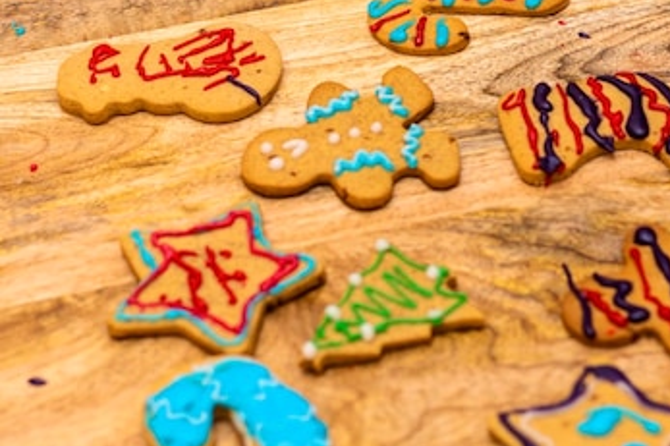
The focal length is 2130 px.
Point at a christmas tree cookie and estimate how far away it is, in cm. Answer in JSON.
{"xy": [389, 311], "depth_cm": 70.3}
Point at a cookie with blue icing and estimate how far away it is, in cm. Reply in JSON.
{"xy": [356, 143], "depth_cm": 75.2}
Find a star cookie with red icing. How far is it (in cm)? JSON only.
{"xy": [209, 280], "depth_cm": 71.5}
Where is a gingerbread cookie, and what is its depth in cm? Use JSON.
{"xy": [611, 128], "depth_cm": 75.7}
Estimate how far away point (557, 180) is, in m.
0.749
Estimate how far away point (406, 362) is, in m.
0.699
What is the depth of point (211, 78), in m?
0.776
